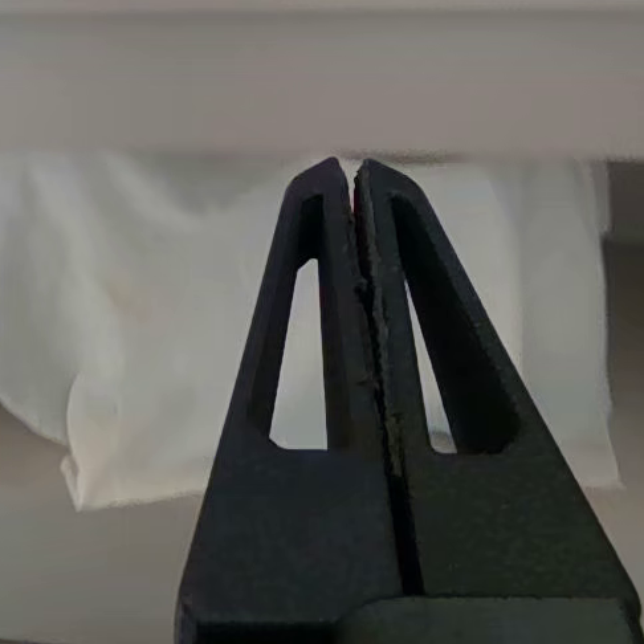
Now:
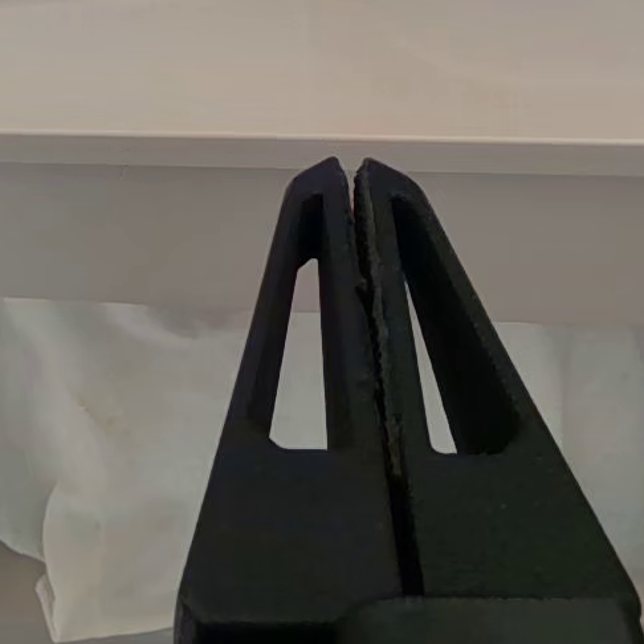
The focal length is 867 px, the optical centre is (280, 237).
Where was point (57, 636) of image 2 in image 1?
[80, 505]
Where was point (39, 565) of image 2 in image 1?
[63, 447]
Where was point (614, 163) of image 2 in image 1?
[530, 2]
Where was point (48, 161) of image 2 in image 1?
[93, 12]
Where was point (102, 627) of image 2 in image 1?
[120, 495]
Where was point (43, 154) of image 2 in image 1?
[89, 6]
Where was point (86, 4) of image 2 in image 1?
out of view
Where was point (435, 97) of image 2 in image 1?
out of view
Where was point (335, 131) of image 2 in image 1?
out of view
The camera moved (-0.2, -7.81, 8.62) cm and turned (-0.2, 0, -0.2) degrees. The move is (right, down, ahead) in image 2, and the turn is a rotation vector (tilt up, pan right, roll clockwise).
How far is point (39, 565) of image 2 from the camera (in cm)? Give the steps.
Match in image 1: (63, 447)
Lens distortion: small
With the camera's turn undone = (63, 447) rotated by (0.2, 0, 0.2) degrees = (62, 443)
Shift in y = 443 − 565 = -122 px
Pixels from centre = 443 − 237 = 206 px
Depth = (focal length × move down − pixels from centre × move ahead) ÷ shift = (867 × (-7.81) − 206 × 8.62) ÷ (-122) = (-6771.27 − 1775.72) ÷ (-122) = -8546.99 ÷ (-122) = 70.1 cm
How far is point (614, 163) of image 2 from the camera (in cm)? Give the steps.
Match in image 1: (530, 2)
Lens distortion: small
With the camera's turn undone = (530, 2) rotated by (0.2, 0, 0.2) degrees = (531, 0)
Shift in y = 0 − 163 = -163 px
Pixels from centre = 0 − 237 = -237 px
Depth = (focal length × move down − pixels from centre × move ahead) ÷ shift = (867 × (-7.81) − (-237) × 8.62) ÷ (-163) = (-6771.27 − (-2042.94)) ÷ (-163) = -4728.33 ÷ (-163) = 29.0 cm
